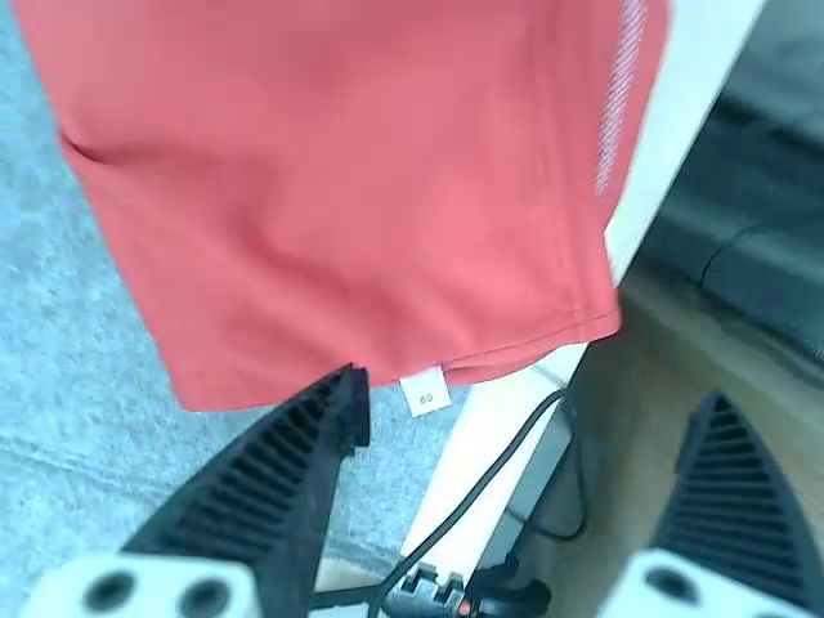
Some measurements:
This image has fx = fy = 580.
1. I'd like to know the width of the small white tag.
0.018m
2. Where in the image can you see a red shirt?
(348, 168)
